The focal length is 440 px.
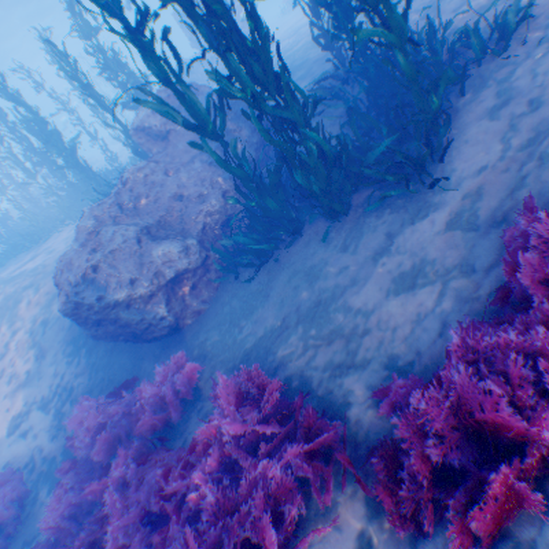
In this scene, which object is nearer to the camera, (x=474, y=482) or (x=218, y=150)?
(x=474, y=482)

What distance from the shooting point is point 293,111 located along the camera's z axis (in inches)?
233

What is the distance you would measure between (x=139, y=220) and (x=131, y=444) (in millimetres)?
4397

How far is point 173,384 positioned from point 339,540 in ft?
11.7

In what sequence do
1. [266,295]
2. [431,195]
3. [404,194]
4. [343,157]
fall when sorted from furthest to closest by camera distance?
[266,295] → [343,157] → [404,194] → [431,195]

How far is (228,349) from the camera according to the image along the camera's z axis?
6.71 meters

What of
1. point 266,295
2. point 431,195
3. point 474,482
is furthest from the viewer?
point 266,295

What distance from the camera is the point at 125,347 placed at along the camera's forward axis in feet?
29.6

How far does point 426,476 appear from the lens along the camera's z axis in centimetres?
327

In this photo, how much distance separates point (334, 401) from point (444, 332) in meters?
1.30

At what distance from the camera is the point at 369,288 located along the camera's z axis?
5.49 meters

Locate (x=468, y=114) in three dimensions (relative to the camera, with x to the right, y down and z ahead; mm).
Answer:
(2667, -2221, 5858)

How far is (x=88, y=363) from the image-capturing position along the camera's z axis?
9546 mm

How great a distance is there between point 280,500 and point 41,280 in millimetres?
10591

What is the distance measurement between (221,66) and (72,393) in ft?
59.3

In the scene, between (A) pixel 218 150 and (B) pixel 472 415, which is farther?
(A) pixel 218 150

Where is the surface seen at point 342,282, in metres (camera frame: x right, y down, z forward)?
(0.91, 0.06, 5.99)

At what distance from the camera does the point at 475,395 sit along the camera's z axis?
3.00 meters

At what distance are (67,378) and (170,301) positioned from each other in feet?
11.2

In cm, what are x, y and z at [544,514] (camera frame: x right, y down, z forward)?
(154, 135, 273)

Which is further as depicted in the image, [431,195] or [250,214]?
[250,214]

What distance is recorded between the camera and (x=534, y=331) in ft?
10.3

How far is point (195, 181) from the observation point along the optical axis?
29.9 ft
